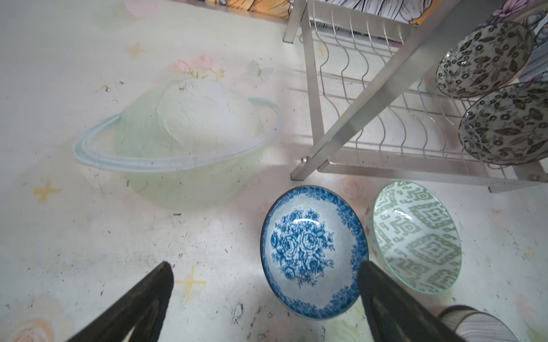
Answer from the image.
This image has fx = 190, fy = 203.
How much further along its pointing direction must the tool tip go to reach the level of the floral bowl seen at <312, 238> (centimetres)? Roughly is fine.
12 centimetres
What's the left-right separation from the fingertips to the grey-green patterned bowl seen at <415, 234> (centimetres)? Roughly is fine.
right: 21 centimetres
Give the along-axis distance from the fingertip plane to the grey-green patterned bowl seen at <415, 234>. Answer in centimetres. Roughly is fine.
13 centimetres
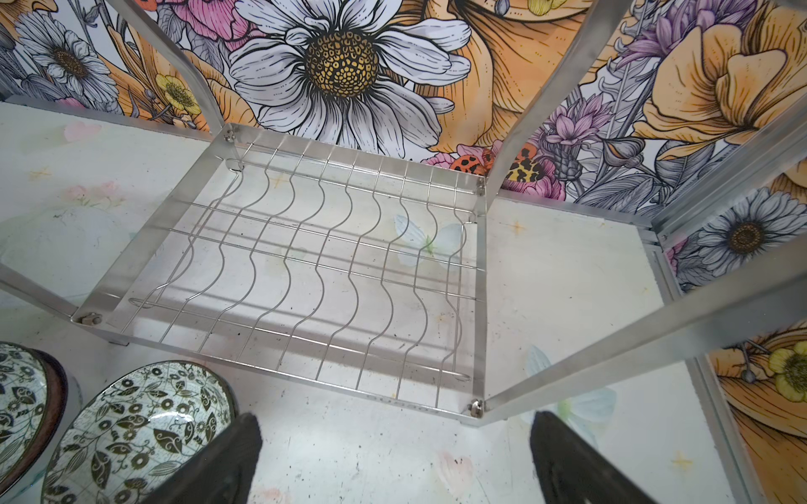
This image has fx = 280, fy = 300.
How much further along its pointing direction must the tool tip go to reach the level of the grey-green patterned bowl seen at <147, 424> (centimetres)? Roughly is fine.
10 centimetres
What's the left-right separation from the fingertips to the grey-green patterned bowl seen at <147, 424> (centimetres)? Roughly is fine.
left: 21 centimetres
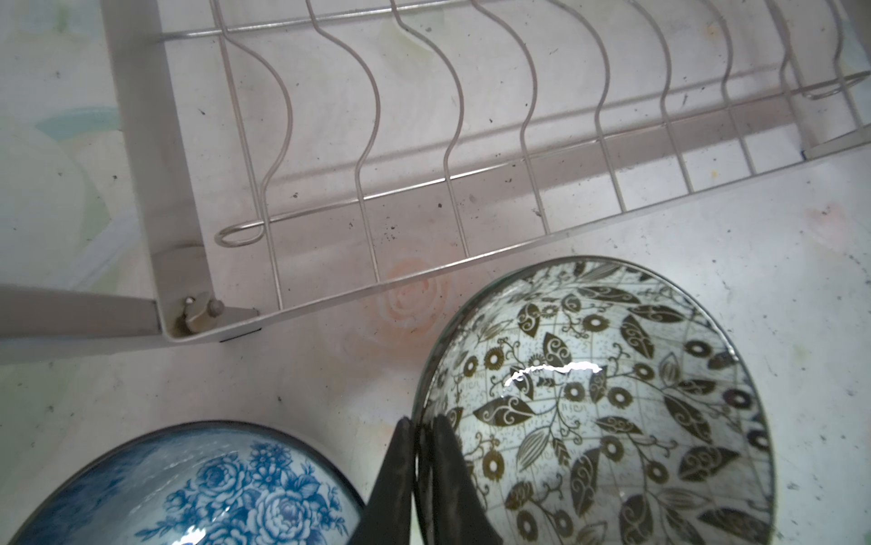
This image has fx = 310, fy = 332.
How much further along its pointing direction must the tool tip go to reach the level of the floral bowl seen at <585, 379> (centimetres)? Roughly is fine.
4 centimetres
What's the left-right separation from the fingertips to the floral bowl seen at <585, 379> (centimetres)? Roughly is fine.
right: 7 centimetres
